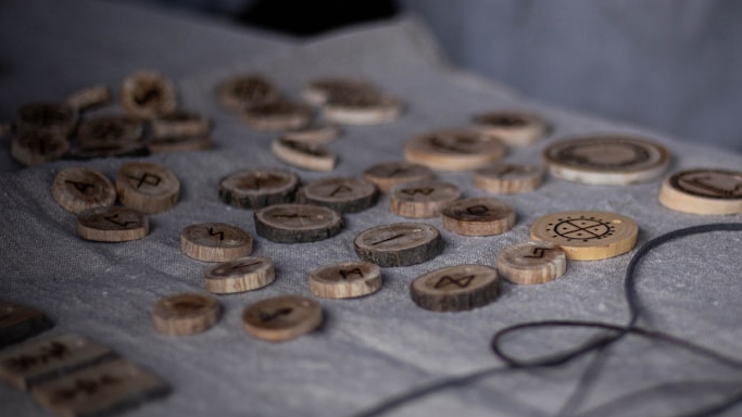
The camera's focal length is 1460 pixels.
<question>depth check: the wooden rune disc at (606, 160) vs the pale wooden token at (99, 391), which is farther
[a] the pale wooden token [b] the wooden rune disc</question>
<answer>b</answer>
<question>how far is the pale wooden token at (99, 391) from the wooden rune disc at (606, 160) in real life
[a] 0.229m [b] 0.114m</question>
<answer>a</answer>
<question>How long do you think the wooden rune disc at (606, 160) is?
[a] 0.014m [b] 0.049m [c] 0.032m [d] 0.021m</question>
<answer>b</answer>
